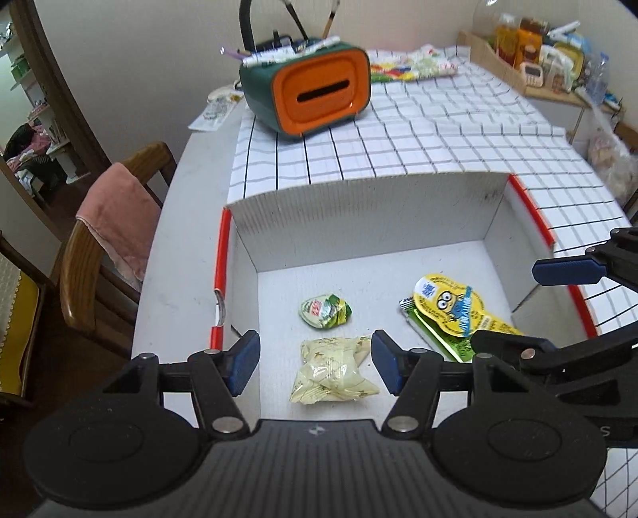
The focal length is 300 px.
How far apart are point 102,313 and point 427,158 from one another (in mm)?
604

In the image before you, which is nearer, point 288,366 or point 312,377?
point 312,377

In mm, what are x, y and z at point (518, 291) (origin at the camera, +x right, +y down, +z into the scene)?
(205, 26, 251)

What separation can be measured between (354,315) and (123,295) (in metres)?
0.481

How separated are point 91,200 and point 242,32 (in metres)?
0.494

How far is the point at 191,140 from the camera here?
0.544m

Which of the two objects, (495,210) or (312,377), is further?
(495,210)

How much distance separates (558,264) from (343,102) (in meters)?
0.434

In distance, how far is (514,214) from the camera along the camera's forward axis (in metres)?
0.241

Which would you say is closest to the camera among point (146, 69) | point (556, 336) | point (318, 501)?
point (318, 501)

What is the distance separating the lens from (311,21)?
633 millimetres

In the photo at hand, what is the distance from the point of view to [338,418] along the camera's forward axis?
0.240m

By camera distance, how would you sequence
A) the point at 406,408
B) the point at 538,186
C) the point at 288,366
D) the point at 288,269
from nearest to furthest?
1. the point at 406,408
2. the point at 288,366
3. the point at 288,269
4. the point at 538,186

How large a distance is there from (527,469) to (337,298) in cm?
25.1

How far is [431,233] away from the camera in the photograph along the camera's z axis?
30.6 cm

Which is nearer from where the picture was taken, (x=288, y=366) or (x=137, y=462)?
(x=137, y=462)

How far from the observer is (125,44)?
1.790 ft

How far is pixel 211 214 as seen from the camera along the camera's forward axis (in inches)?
15.87

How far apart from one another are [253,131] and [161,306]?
0.346m

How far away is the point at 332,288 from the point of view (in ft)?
1.030

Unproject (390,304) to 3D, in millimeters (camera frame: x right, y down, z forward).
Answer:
(76, 39, 296)

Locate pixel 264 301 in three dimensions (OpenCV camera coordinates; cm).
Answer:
(-5.5, 3.8, 31.5)

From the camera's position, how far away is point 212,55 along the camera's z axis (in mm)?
654
